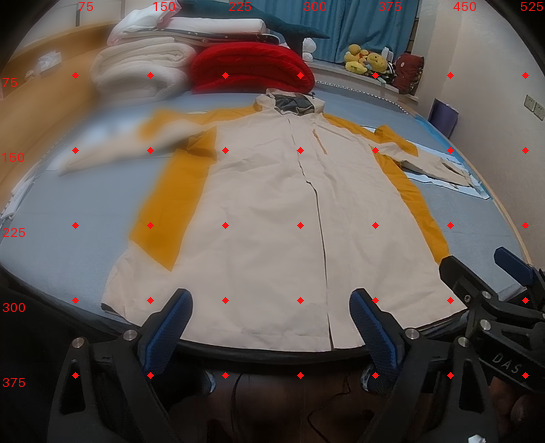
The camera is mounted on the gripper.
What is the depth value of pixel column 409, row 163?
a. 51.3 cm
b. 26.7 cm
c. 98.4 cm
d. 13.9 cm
a
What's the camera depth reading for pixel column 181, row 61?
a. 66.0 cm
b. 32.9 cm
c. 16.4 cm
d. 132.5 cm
a
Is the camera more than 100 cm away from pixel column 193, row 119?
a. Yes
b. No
b
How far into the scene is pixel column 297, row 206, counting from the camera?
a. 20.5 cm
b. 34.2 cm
b
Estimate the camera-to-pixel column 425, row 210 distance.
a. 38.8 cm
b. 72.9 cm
a
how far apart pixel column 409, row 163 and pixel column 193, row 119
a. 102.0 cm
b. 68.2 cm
b
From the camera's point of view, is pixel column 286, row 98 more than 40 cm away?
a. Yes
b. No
a
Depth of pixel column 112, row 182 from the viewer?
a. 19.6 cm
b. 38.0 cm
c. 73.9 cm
b
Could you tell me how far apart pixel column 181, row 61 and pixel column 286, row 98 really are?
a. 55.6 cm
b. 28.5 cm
a
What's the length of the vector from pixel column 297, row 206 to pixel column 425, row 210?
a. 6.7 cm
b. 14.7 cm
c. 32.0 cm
c
